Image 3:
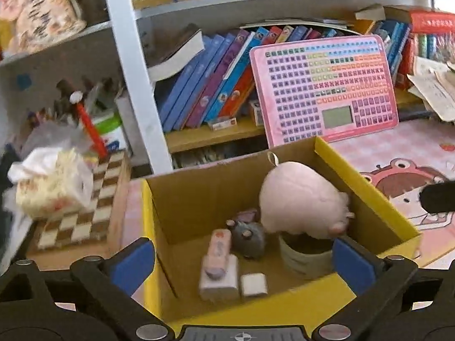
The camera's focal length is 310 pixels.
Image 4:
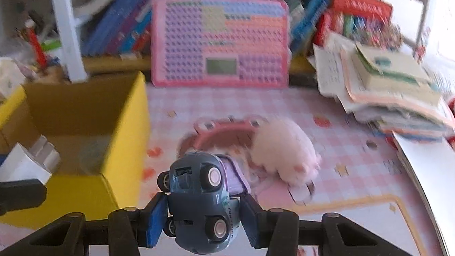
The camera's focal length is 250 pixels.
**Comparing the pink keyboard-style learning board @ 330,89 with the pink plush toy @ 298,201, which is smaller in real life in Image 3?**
The pink plush toy

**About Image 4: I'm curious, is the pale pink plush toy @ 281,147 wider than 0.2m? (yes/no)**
No

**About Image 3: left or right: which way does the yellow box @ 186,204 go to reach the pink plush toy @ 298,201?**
Right

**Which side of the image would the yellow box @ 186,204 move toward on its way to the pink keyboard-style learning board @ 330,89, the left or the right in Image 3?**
Right

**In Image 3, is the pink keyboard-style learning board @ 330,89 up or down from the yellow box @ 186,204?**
Up

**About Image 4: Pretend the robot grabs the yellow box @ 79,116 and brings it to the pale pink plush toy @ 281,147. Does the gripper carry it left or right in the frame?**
Right

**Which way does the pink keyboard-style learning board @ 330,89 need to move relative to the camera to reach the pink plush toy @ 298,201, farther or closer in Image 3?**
Closer

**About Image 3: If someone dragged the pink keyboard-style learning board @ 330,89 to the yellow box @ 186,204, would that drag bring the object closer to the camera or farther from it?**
Closer

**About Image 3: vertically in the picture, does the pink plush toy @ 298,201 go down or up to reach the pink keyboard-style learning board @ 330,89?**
Up

